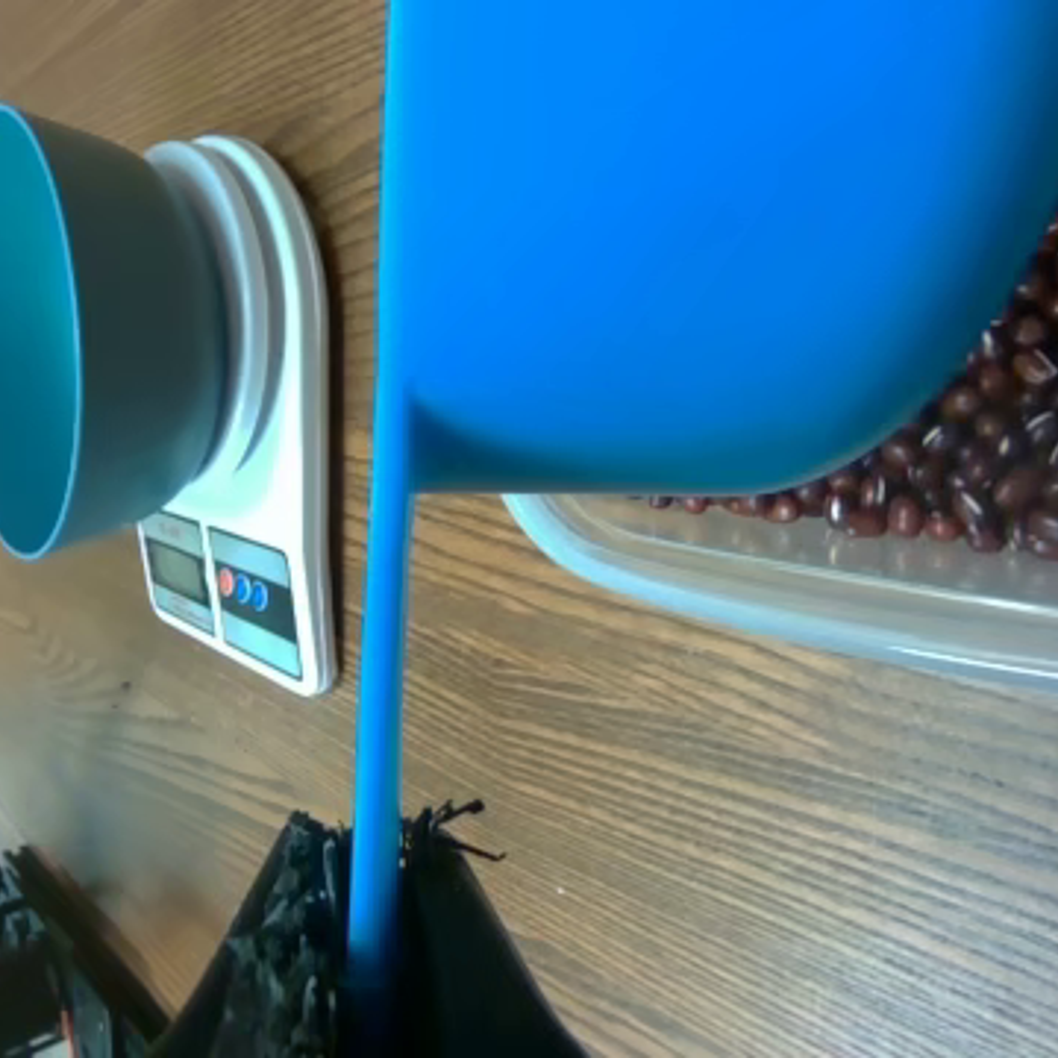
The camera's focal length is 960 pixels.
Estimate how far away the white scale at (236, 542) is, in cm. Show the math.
Physical span ≈ 21.7 cm
Edge pixels: (227, 139), (238, 662)
Span in pixels = sqrt((238 - 227)^2 + (662 - 139)^2) = 523 px
Distance from the camera = focal length * physical span / span in pixels = 960 * 21.7 / 523 = 39.8 cm
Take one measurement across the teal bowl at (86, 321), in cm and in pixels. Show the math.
Physical span ≈ 13.8 cm
Edge pixels: (74, 129), (94, 534)
Span in pixels = sqrt((94 - 74)^2 + (534 - 129)^2) = 405 px
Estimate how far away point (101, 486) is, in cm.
32.3
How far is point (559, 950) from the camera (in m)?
0.30
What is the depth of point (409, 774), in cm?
35.8
